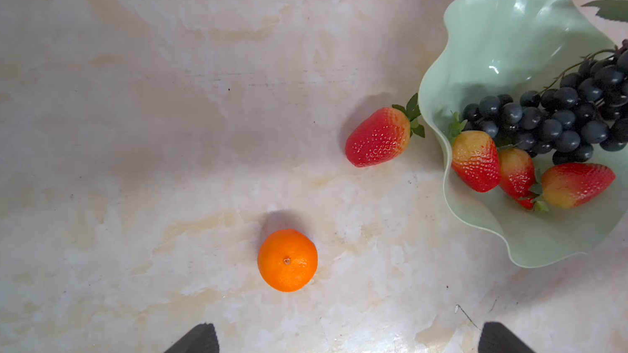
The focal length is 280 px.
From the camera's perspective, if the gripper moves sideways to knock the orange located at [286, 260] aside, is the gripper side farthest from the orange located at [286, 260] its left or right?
right
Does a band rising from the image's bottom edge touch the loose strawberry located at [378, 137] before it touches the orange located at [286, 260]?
no
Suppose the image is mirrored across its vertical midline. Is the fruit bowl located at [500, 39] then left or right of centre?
left
